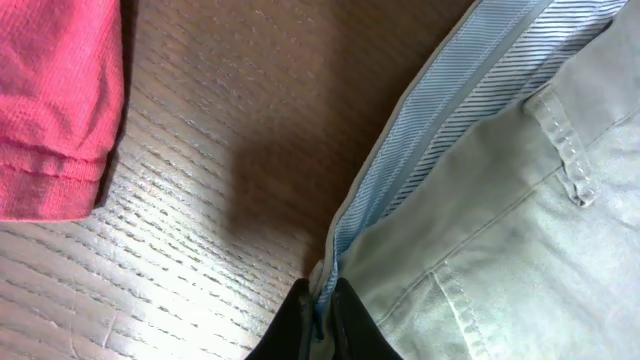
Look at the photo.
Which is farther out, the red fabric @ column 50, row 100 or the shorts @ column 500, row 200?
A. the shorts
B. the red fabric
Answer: A
